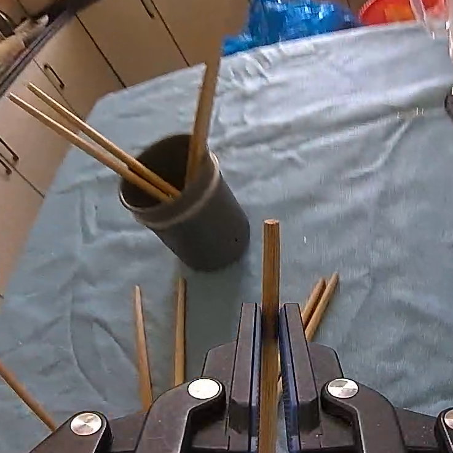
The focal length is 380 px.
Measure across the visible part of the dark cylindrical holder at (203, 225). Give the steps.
Real size: about 12.6 cm
Opposite edges: (138, 154), (245, 251)
Size in the image = sqrt((245 - 138)^2 + (251 - 154)^2) = 144 px
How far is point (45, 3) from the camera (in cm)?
123.1
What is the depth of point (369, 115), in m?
0.387
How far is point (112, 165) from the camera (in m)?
0.287
